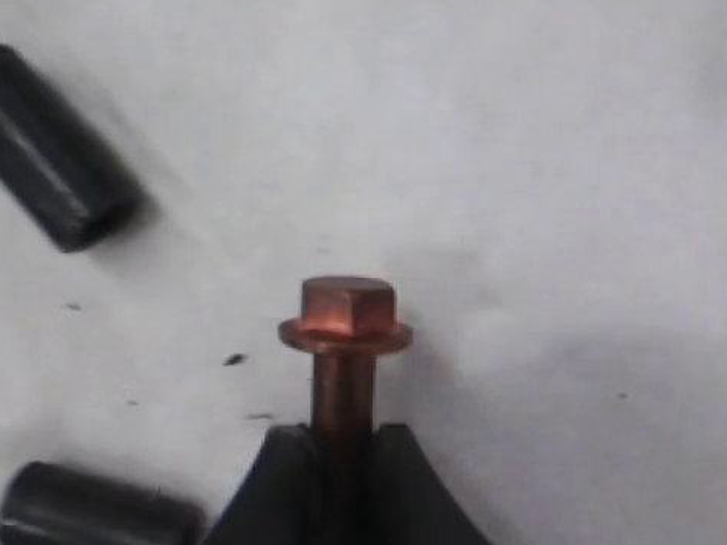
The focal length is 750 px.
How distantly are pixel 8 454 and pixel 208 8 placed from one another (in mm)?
106

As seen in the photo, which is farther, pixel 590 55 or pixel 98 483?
pixel 98 483

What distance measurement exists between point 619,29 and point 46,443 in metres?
0.14

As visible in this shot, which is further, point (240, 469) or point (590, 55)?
point (240, 469)

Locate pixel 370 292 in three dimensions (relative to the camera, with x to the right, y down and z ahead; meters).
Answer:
(0.001, 0.003, 0.105)

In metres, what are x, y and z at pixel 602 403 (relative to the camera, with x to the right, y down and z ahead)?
(0.045, 0.025, 0.143)

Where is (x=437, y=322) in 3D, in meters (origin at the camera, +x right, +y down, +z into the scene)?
(0.014, 0.010, 0.146)

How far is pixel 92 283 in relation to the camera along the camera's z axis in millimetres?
157

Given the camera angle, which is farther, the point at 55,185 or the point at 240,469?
the point at 240,469

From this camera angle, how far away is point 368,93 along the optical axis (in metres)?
0.14

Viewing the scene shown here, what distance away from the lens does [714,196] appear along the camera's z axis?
0.13m

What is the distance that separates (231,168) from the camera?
14.8 centimetres

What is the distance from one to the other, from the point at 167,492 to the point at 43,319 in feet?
0.15

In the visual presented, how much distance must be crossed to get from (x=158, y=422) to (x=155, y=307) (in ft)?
0.08

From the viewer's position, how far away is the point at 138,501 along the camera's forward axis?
0.15 meters

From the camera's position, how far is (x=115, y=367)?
0.521 feet

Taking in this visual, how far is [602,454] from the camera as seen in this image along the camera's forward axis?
14.5cm

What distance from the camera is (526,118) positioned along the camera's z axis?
13.7 centimetres

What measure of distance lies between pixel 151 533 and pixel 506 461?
0.07 metres

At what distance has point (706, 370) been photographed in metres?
0.14

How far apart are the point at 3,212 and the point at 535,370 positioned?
114 mm
